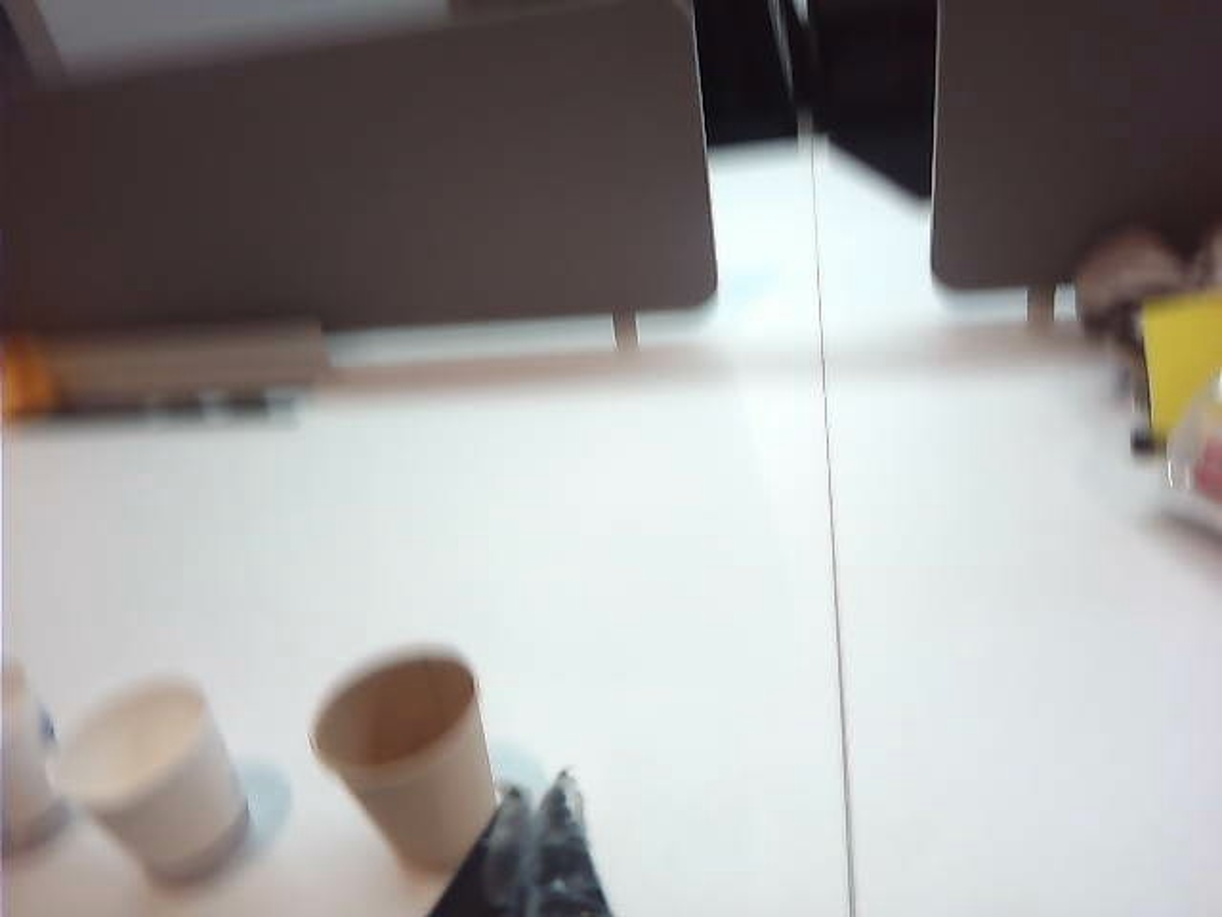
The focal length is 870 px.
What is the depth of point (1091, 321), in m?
0.78
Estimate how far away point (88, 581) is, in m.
0.67
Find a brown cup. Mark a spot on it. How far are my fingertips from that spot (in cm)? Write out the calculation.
Where the fingertips would meet: pixel (540, 794), depth ≈ 9.6 cm
Brown cup: pixel (396, 730), depth ≈ 43.7 cm
Ahead = object depth - fingertip depth = 43.7 - 9.6 = 34.1 cm
Right of the fingertips ≈ -10.4 cm
Down from the fingertips ≈ 10.1 cm
Distance = √(ahead² + right² + down²) = √(34.1² + (-10.4)² + 10.1²) = 37.1 cm
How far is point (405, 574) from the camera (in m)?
0.62
